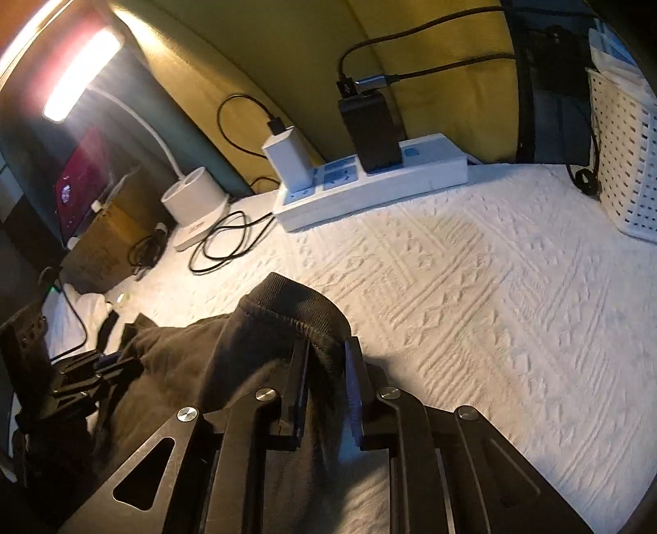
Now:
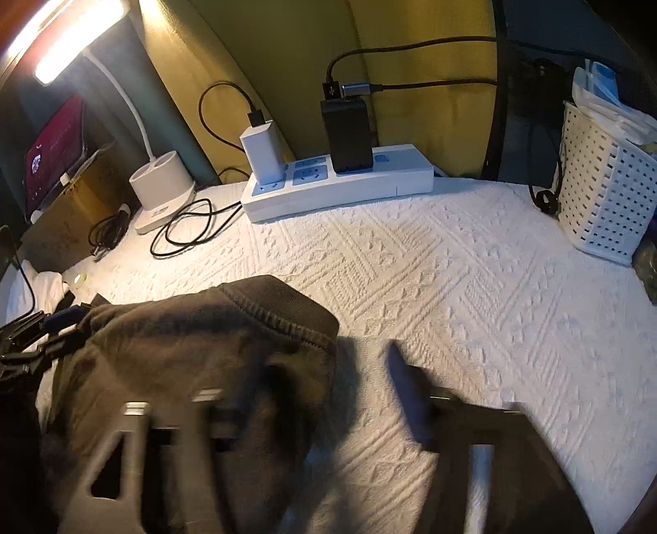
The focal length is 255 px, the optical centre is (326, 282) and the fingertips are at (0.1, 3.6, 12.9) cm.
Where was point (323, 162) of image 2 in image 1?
[352, 162]
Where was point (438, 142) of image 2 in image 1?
[467, 128]
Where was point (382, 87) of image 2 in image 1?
[398, 77]
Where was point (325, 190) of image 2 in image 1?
[357, 192]
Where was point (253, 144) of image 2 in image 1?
[277, 153]
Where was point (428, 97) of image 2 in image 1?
[447, 81]
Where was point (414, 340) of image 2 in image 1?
[456, 349]
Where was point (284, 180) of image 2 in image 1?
[314, 185]
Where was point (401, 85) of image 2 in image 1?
[417, 72]
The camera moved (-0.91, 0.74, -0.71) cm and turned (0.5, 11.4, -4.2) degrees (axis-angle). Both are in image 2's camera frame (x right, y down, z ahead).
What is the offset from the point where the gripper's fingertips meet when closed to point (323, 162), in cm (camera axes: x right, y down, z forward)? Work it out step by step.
Match in image 1: (352, 162)
Lens distortion: too large to triangulate
Depth: about 24.2 cm
Right of the camera: about -0.4 cm
Down from the camera: about -12.4 cm
Offset = (right, down, depth) - fingertips = (-0.4, -12.4, 24.2) - (0.1, 3.6, 12.9) = (-0.5, -16.0, 11.3) cm
Would closing now pinch that exact spot? no
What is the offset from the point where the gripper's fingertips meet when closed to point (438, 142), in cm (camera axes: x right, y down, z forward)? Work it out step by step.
Match in image 1: (467, 128)
Lens distortion: too large to triangulate
Depth: about 21.0 cm
Right of the camera: about 11.3 cm
Down from the camera: about -14.1 cm
Offset = (right, down, depth) - fingertips = (11.3, -14.1, 21.0) - (0.1, 3.6, 12.9) = (11.2, -17.7, 8.1) cm
Would closing now pinch that exact spot? no
